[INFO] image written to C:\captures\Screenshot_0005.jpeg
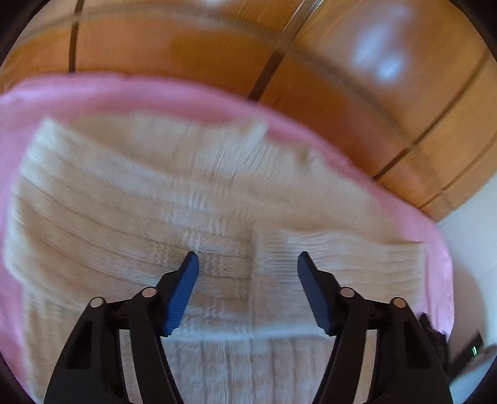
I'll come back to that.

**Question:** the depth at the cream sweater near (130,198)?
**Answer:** 13.5 cm

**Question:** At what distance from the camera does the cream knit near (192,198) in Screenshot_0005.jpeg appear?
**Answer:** 14.9 cm

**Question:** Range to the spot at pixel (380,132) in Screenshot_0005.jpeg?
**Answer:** 31.4 cm

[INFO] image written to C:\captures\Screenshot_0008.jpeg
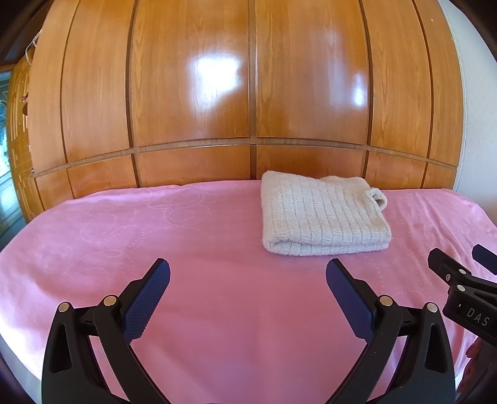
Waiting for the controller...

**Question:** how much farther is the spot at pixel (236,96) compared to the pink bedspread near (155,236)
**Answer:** 13.0 cm

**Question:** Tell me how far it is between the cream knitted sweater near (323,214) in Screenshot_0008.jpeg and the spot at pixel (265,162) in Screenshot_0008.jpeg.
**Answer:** 30.7 cm

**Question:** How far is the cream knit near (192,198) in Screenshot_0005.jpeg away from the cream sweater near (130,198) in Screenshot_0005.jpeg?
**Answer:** 5.3 cm

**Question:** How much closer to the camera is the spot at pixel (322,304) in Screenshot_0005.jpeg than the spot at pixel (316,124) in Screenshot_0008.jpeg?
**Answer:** 42.7 cm

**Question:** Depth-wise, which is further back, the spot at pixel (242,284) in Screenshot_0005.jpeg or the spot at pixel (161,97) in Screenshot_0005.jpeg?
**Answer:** the spot at pixel (161,97) in Screenshot_0005.jpeg

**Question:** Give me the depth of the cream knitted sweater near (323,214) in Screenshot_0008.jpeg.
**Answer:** 28.8 cm

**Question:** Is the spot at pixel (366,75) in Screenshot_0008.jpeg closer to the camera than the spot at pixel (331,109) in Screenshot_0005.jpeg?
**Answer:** no

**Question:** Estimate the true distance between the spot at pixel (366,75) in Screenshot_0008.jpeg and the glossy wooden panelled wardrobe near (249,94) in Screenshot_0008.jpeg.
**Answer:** 38.8 cm

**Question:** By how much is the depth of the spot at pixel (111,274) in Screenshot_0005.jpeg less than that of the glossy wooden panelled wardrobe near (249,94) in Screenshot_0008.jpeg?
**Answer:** 35.8 cm

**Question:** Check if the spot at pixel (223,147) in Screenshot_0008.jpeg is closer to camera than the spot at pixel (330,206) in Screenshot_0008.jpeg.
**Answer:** no

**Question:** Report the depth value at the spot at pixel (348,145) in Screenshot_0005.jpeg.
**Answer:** 35.4 cm

